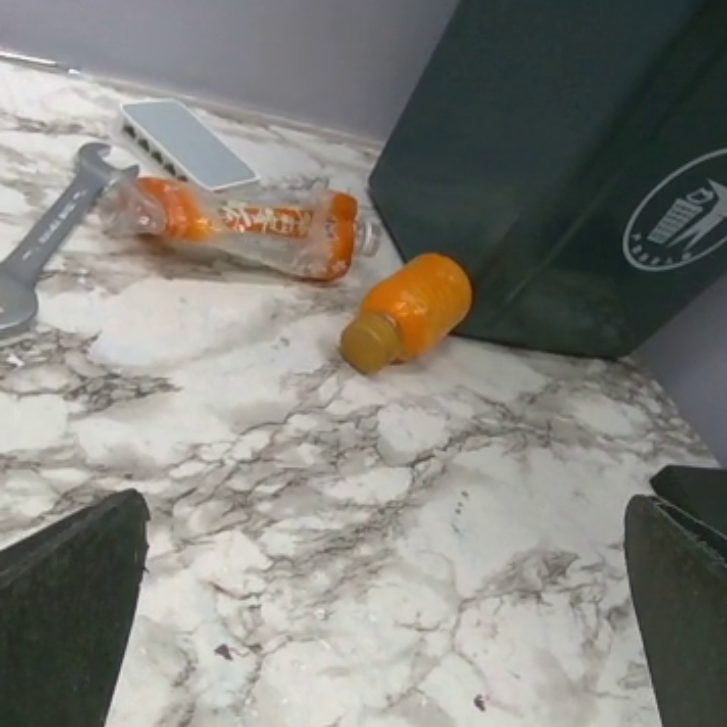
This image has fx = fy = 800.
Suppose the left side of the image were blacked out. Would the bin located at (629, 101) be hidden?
No.
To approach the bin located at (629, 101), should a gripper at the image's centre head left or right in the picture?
Right.
